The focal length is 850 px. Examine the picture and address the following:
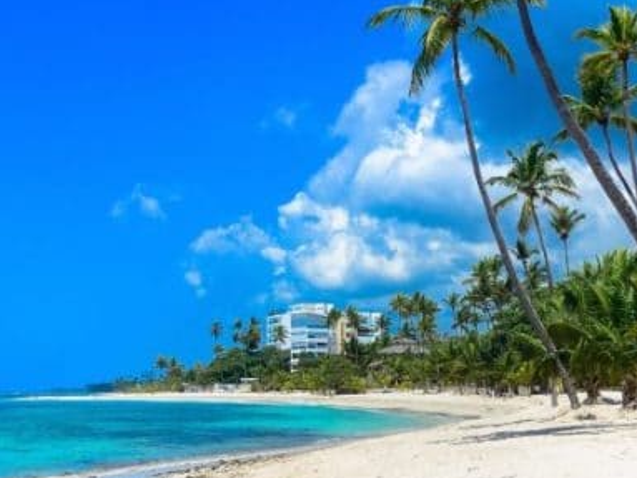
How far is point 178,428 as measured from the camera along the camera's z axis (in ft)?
169

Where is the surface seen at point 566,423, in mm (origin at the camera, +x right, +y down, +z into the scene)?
(7385, 5768, 26613)

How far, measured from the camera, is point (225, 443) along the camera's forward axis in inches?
1460

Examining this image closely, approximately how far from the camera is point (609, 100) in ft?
129

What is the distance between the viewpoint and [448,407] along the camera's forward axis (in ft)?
229

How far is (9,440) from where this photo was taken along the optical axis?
4188 cm

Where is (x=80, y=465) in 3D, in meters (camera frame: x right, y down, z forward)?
(-8.30, 7.91, 27.99)

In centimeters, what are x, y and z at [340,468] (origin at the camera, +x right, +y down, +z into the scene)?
(45, 524, 1889)

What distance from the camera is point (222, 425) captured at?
54528 millimetres

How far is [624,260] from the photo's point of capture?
3203cm

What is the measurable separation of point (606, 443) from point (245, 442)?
936 inches

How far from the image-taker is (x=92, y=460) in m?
29.8

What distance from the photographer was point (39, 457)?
3167 centimetres
